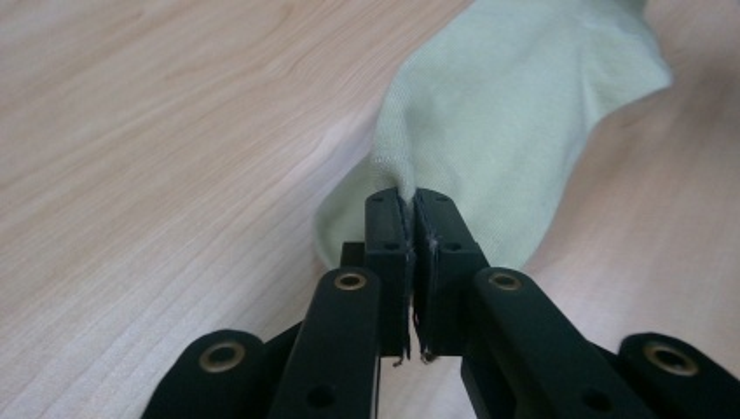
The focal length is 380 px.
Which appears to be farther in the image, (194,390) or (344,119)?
(344,119)

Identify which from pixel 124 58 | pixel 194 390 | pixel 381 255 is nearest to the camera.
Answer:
pixel 194 390

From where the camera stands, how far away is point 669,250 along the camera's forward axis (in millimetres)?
197

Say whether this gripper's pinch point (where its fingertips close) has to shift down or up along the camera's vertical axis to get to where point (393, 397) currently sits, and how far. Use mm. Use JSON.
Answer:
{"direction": "down", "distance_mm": 71}

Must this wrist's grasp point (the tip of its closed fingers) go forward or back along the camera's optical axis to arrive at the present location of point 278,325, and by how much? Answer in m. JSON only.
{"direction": "forward", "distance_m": 0.052}

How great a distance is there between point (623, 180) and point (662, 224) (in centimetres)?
3.0

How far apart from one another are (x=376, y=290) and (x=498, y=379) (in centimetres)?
2.6

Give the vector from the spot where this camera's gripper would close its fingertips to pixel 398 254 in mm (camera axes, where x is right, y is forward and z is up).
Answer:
(-4, -35, -3)

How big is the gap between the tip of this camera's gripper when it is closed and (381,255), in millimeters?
36

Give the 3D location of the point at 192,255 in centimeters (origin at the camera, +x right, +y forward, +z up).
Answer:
(-8.2, 17.5, -2.2)

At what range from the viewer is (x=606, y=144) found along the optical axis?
0.747 feet

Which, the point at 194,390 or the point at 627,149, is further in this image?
the point at 627,149

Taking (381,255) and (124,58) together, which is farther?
(124,58)

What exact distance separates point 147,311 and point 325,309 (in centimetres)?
13.7

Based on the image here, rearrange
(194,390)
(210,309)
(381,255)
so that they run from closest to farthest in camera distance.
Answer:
(194,390)
(381,255)
(210,309)

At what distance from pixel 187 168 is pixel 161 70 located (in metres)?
0.074

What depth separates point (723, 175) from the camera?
226 mm

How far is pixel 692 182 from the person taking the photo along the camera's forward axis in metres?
0.221

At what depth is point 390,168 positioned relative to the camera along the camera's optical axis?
109 mm

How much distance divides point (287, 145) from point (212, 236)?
0.063 metres

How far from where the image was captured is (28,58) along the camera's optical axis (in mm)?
221

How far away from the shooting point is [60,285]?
0.165 m

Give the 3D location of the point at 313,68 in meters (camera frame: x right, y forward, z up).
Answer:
(-0.034, 0.234, 0.087)

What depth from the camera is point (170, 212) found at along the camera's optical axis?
184 mm

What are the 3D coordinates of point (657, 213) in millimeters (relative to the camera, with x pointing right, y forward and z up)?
(159, 206, -3)

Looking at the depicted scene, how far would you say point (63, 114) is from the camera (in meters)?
0.205

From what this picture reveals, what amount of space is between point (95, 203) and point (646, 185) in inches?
11.64
